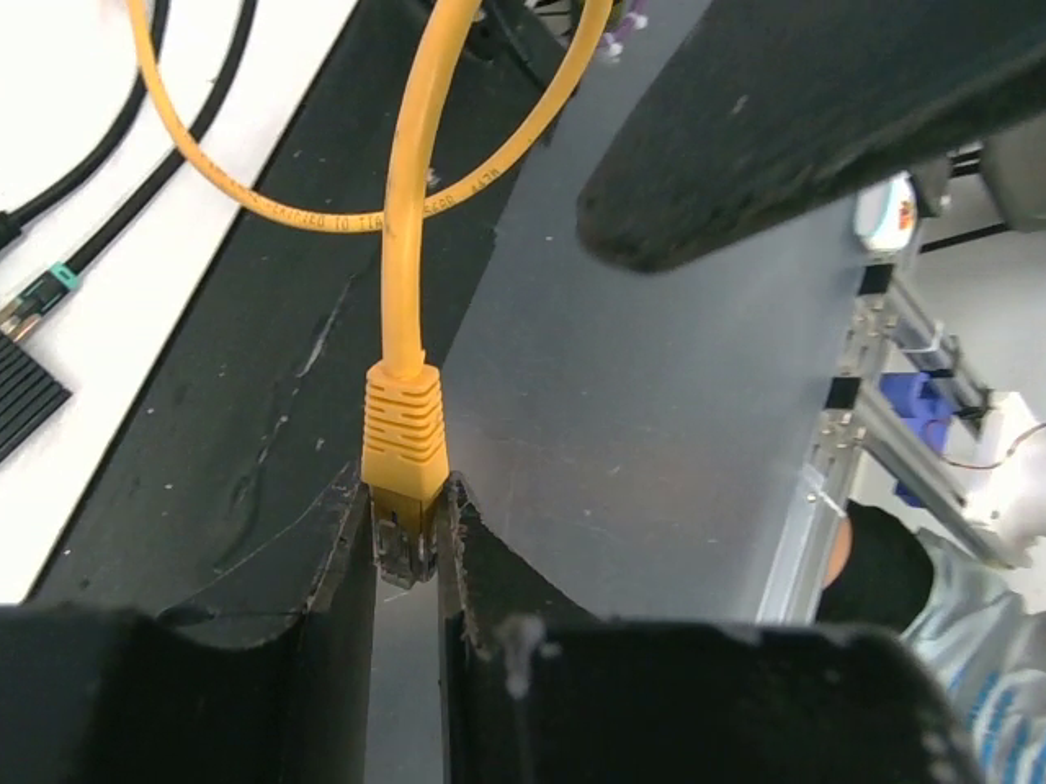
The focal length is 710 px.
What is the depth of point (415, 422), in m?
0.113
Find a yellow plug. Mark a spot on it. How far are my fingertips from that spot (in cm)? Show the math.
Where the fingertips would meet: pixel (407, 481), depth ≈ 14.9 cm
Yellow plug: pixel (404, 464), depth ≈ 11.7 cm
Forward = object depth - fingertip depth = 11.7 - 14.9 = -3.2 cm
Right of the fingertips ≈ 0.1 cm
Down from the fingertips ≈ -0.6 cm
Total distance = √(forward² + right² + down²) = √((-3.2)² + 0.1² + (-0.6)²) = 3.3 cm
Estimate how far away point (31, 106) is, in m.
0.283
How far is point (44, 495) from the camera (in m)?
0.291
